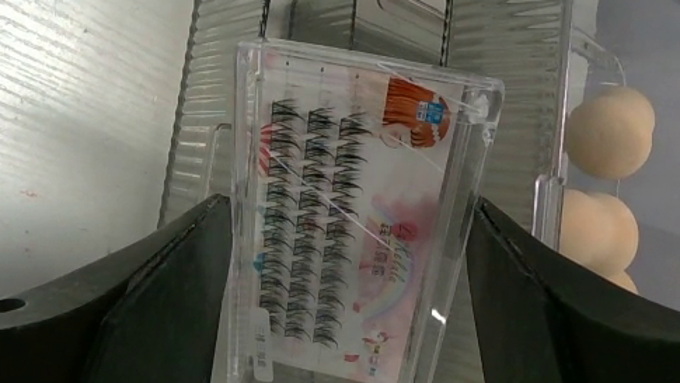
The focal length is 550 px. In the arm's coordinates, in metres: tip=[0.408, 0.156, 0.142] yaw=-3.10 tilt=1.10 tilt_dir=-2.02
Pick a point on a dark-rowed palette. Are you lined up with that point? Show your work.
Dark-rowed palette: at (349, 253)
Where the gripper would land if lowered straight down: (348, 209)
Offset right in the picture: about 0.001 m
Offset up in the picture: about -0.012 m
Picture right, in the arm's axes = (cos(yaw), sin(yaw)) = (cos(-3.10), sin(-3.10)) = (-0.999, -0.042)
Picture up, in the arm's axes = (-sin(yaw), cos(yaw)) = (0.042, -0.999)
Move = offset right * picture right + offset up * picture up = 0.001 * (-0.999, -0.042) + (-0.012) * (0.042, -0.999) = (-0.002, 0.012) m
New position = tip + move = (0.408, 0.156) + (-0.002, 0.012) = (0.406, 0.168) m
Length of the move = sqrt((-0.002)^2 + 0.012^2) = 0.012 m
Lined up (within 0.02 m)? 0.012 < 0.02, so yes
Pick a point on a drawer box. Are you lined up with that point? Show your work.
Drawer box: at (240, 14)
Where the gripper would land if lowered straight down: (348, 209)
Offset right in the picture: about -0.010 m
Offset up in the picture: about 0.059 m
Picture right, in the arm's axes = (cos(yaw), sin(yaw)) = (cos(-3.10), sin(-3.10)) = (-0.999, -0.042)
Picture up, in the arm's axes = (-sin(yaw), cos(yaw)) = (0.042, -0.999)
Move = offset right * picture right + offset up * picture up = -0.010 * (-0.999, -0.042) + 0.059 * (0.042, -0.999) = (0.012, -0.059) m
New position = tip + move = (0.408, 0.156) + (0.012, -0.059) = (0.420, 0.097) m
Length of the move = sqrt(0.012^2 + (-0.059)^2) = 0.060 m
Lined up (within 0.02 m)? 0.060 >= 0.02, so no
